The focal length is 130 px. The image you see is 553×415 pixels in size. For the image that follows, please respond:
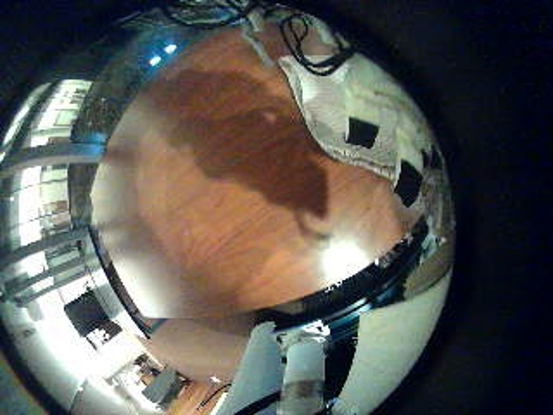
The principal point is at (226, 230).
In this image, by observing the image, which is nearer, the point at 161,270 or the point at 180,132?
the point at 180,132

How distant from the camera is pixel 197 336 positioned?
55.89 inches

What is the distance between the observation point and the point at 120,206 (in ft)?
1.013

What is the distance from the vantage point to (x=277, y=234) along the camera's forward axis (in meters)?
0.168

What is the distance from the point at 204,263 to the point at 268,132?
0.752ft

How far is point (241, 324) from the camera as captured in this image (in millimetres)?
1194

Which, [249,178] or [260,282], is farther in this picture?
[260,282]

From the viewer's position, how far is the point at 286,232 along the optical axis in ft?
0.534

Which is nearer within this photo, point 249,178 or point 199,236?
point 249,178

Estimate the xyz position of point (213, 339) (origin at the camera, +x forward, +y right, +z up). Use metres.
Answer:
(1.364, -0.152, -1.435)

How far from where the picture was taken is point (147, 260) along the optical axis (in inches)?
11.75

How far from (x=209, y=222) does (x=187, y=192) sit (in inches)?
2.52

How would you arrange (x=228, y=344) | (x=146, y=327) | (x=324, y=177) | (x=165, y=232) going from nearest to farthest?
(x=324, y=177), (x=165, y=232), (x=146, y=327), (x=228, y=344)

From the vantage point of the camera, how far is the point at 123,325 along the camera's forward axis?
856mm

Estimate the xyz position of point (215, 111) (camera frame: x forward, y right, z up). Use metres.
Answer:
(0.159, -0.016, 0.189)

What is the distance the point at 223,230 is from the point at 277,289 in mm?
126

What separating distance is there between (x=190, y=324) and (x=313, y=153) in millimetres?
2016

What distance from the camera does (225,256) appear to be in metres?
0.206

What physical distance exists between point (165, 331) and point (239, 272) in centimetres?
216.5

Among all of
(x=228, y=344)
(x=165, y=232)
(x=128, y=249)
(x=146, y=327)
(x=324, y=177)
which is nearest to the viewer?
(x=324, y=177)

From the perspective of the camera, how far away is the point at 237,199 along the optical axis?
0.179m

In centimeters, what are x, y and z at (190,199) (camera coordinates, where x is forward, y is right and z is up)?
(20.8, -5.7, 5.1)

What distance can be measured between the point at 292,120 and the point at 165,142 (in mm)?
222
